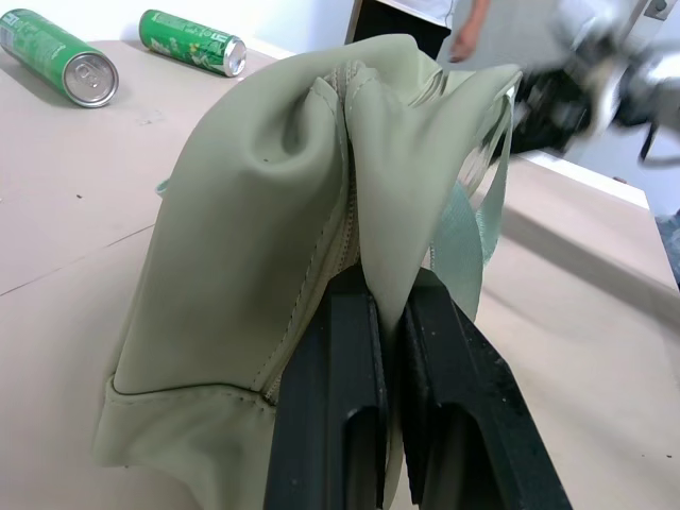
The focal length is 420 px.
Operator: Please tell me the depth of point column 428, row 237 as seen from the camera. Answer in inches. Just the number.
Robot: 2.9
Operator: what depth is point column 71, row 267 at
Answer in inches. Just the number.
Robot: 9.0
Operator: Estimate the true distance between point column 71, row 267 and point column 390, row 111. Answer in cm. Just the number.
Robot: 21.3
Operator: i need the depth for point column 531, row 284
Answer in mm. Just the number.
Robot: 335
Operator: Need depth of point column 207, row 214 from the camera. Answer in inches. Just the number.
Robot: 3.5
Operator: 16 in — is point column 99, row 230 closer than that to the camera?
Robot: yes
